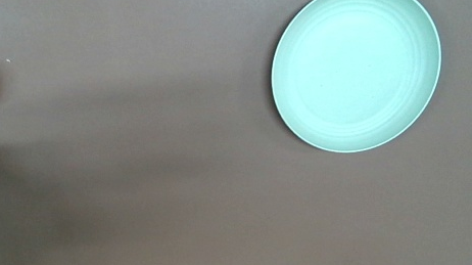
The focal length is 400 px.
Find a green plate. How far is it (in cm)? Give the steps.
Pixel: (357, 60)
Edge pixels: (300, 11), (412, 123)
Size in pixels = √((412 - 300)² + (123 - 11)²) = 158 px
Actual size ≈ 22.2 cm
Depth = focal length · actual size / size in pixels = 400 · 22.2 / 158 = 56.2 cm
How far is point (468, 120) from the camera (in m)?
0.568
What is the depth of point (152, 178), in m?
0.631
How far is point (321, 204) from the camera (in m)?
0.629
